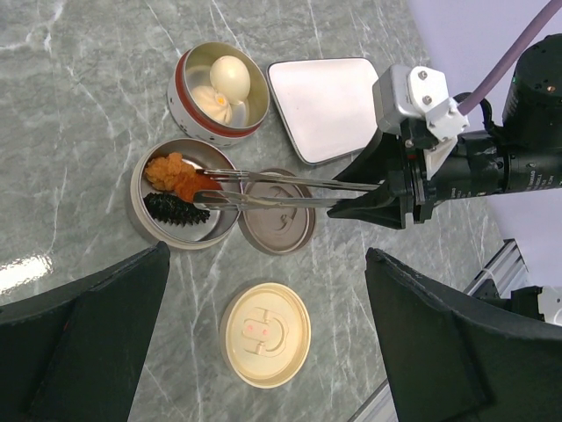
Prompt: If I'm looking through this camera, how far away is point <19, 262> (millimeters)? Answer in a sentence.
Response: The depth of point <19, 262> is 298 mm.

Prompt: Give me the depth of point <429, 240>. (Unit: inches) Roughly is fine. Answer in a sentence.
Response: Point <429, 240> sits 26 in from the camera.

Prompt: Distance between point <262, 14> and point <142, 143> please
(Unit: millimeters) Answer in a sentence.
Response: Taking depth into account, point <262, 14> and point <142, 143> are 303 mm apart.

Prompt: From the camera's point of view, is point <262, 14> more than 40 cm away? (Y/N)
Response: Y

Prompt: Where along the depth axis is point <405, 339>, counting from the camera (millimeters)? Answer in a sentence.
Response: Point <405, 339> has a depth from the camera of 102 mm.

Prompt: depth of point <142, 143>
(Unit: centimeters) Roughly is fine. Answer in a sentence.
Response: Point <142, 143> sits 38 cm from the camera.

